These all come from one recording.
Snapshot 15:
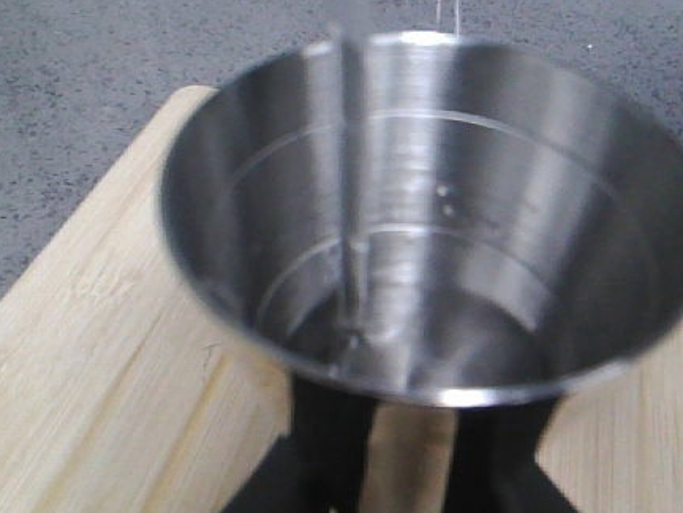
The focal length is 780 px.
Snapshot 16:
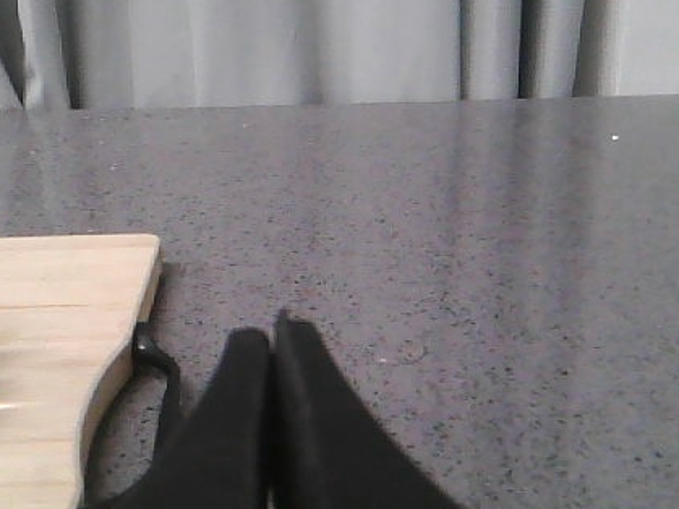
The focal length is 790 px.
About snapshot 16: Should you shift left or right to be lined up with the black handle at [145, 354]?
left
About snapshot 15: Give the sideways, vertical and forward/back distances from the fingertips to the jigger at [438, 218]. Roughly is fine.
right 1 centimetre, up 4 centimetres and back 1 centimetre
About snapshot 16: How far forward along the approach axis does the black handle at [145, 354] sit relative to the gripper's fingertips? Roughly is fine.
about 16 centimetres
